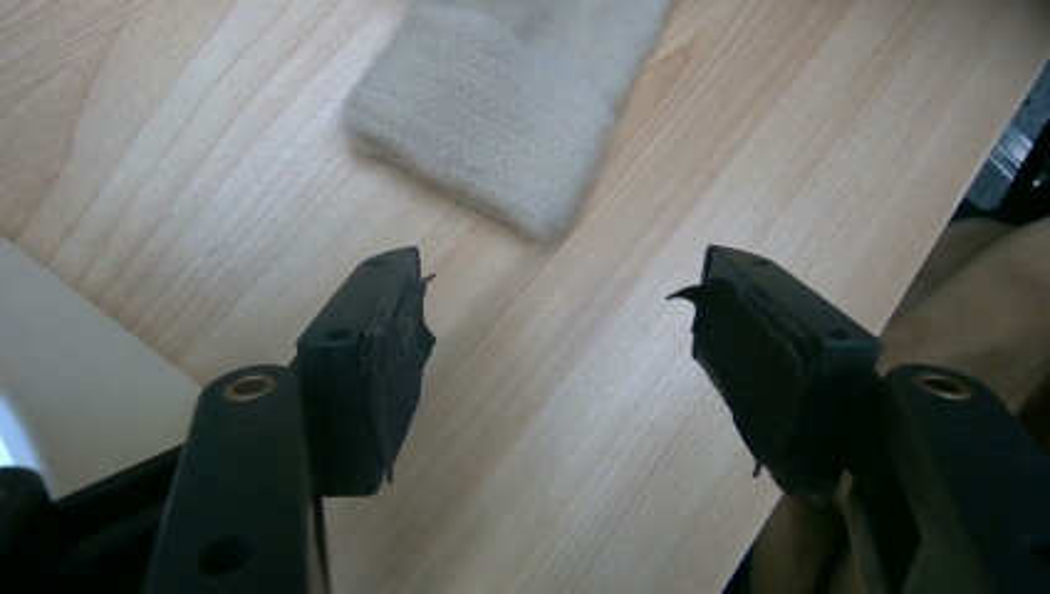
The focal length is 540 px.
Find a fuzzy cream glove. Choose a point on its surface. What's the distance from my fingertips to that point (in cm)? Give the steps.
Where the fingertips would meet: at (549, 274), depth ≈ 10.8 cm
Fuzzy cream glove: at (486, 97), depth ≈ 16.3 cm
Ahead = object depth - fingertip depth = 16.3 - 10.8 = 5.5 cm
Right of the fingertips ≈ -1.6 cm
Down from the fingertips ≈ -5.6 cm
Distance = √(ahead² + right² + down²) = √(5.5² + (-1.6)² + (-5.6)²) = 8.0 cm
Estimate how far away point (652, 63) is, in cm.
19.7
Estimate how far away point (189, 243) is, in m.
0.16
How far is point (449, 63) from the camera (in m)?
0.16
